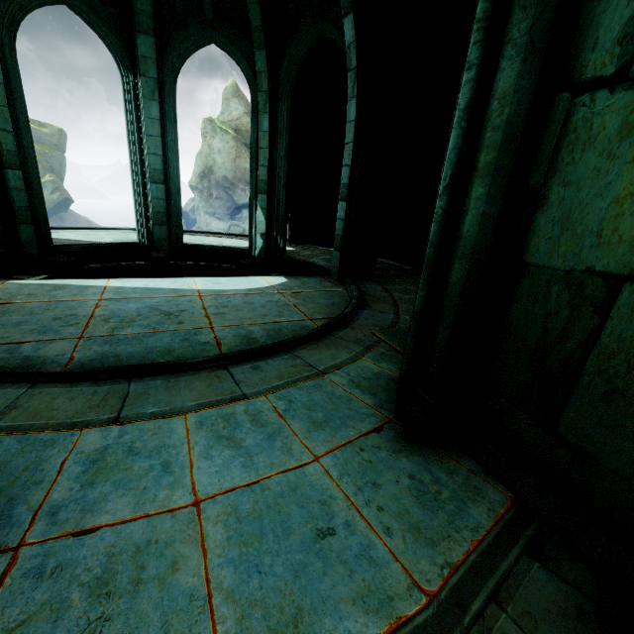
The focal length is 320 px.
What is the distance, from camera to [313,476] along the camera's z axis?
7.51 feet

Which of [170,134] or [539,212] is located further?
[170,134]

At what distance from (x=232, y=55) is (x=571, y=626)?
11.9 meters

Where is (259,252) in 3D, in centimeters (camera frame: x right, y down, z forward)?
(-188, -210, 1028)

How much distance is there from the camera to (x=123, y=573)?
162 centimetres

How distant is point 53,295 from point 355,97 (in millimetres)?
6977

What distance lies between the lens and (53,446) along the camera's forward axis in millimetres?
2332

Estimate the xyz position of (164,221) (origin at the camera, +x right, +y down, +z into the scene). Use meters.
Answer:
(-4.72, -2.97, 9.84)

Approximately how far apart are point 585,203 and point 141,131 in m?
10.6

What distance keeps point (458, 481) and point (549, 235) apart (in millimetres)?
1867

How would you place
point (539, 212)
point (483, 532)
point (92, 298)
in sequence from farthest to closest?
point (92, 298) > point (539, 212) > point (483, 532)

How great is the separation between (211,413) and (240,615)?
1552 millimetres

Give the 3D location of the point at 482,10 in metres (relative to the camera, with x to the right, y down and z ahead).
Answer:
(1.09, -2.01, 2.08)

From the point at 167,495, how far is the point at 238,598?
786 mm

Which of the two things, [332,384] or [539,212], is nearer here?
[539,212]

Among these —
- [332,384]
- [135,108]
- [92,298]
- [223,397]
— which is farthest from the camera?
[135,108]

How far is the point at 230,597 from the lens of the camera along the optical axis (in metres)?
1.56

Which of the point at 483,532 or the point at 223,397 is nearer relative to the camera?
the point at 483,532

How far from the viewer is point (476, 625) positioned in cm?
155

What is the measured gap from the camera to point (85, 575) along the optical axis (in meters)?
1.60

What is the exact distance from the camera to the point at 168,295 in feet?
19.5

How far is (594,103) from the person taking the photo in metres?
1.86

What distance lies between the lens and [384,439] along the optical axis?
2729 millimetres
